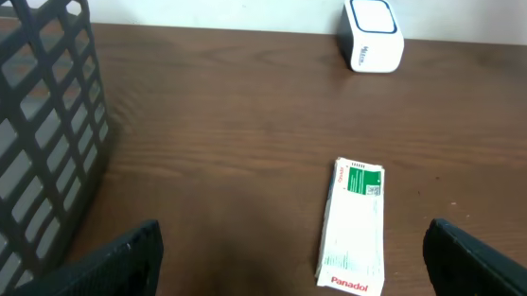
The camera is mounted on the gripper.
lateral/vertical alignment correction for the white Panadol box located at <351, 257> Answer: right 49 millimeters, down 138 millimeters
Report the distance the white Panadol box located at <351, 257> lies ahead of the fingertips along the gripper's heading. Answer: 110 millimeters
